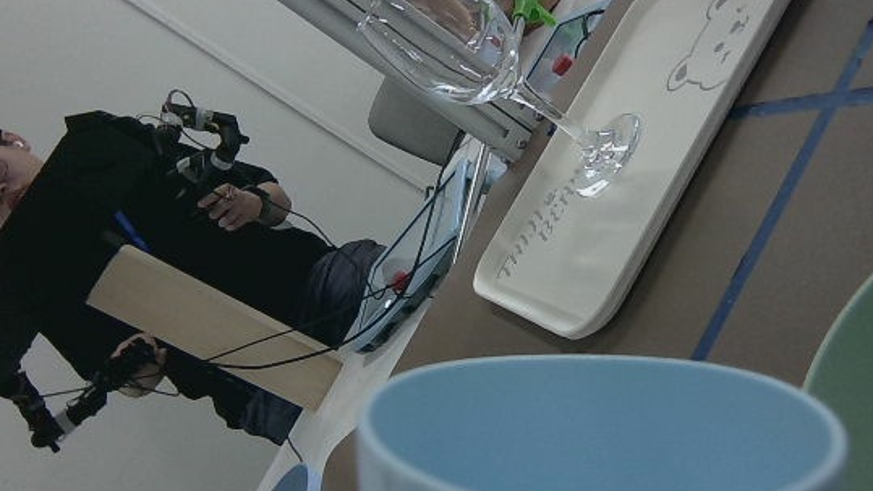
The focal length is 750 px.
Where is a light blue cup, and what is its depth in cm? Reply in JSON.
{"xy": [541, 472], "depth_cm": 16.1}
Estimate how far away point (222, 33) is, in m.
2.387
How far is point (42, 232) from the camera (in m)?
1.114
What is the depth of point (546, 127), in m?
0.701
